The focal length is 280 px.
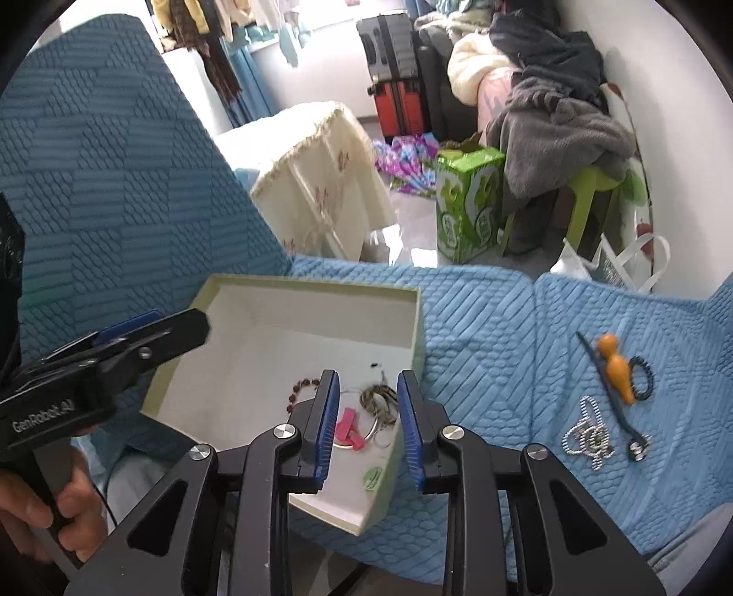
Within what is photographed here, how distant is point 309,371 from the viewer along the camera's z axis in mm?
320

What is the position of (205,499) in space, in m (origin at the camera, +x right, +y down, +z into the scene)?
(-0.040, 0.048, 0.049)

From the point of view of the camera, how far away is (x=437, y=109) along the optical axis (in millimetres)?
1122

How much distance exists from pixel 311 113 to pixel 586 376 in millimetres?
747

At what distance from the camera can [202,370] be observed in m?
0.291

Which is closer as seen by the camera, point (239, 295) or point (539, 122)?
point (239, 295)

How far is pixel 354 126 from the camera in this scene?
64.9 centimetres

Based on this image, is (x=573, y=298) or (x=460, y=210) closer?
(x=573, y=298)

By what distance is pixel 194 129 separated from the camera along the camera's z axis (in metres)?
0.243

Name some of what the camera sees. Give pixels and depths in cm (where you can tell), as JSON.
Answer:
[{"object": "green stool", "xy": [592, 193], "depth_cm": 43.4}, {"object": "orange ornament", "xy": [616, 366]}, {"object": "silver chain", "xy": [589, 433]}, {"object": "green carton", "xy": [465, 200], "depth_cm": 68.7}, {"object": "blue quilt", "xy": [486, 321], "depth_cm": 30.4}, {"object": "dark coil band", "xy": [642, 381]}]

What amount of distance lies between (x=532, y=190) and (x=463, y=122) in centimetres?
84.8

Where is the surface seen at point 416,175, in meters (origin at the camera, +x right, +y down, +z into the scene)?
(0.237, -0.595, 1.174)

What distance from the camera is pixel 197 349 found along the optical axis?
0.284 m

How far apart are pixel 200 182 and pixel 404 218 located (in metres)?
0.927

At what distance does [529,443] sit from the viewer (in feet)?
0.698

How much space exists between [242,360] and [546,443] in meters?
0.373

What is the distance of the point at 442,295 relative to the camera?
1.115 ft

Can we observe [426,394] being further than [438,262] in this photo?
No
